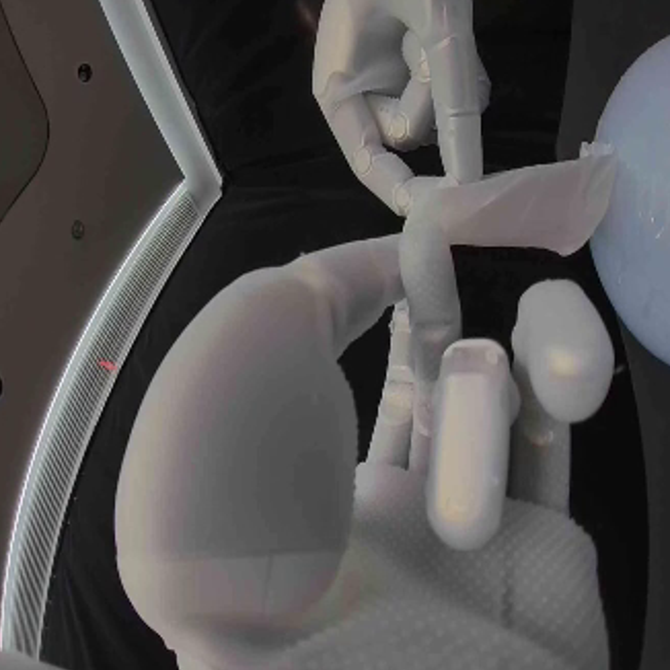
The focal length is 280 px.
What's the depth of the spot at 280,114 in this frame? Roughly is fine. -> approximately 111 centimetres
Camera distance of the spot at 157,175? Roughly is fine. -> approximately 114 centimetres
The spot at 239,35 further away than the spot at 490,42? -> yes
